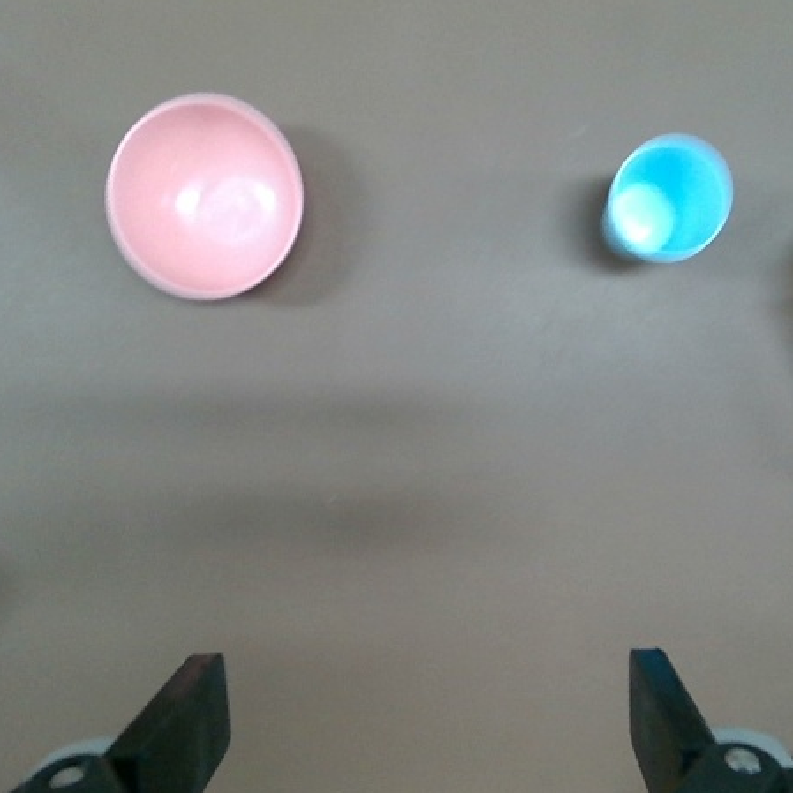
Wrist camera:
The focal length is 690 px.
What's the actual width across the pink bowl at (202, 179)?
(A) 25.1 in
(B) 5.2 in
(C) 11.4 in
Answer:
(B)
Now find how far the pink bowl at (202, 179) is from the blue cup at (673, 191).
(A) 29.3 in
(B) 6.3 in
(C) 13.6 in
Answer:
(C)
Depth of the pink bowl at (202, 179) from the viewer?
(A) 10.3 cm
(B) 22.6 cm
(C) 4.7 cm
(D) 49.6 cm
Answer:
(D)
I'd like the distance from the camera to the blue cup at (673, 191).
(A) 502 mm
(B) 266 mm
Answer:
(A)
